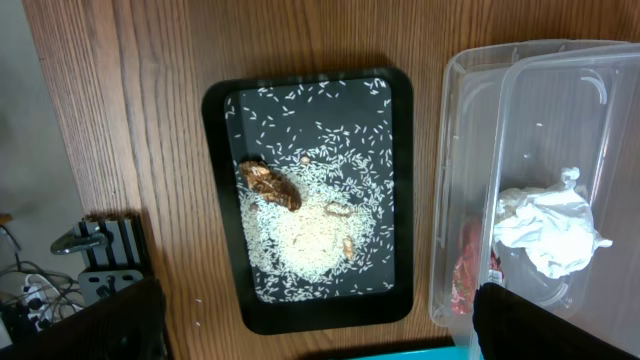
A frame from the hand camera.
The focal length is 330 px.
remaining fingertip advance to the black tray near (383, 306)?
216 mm
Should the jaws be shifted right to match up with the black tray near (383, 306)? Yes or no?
yes
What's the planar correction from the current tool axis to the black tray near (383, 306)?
75 mm right and 239 mm down
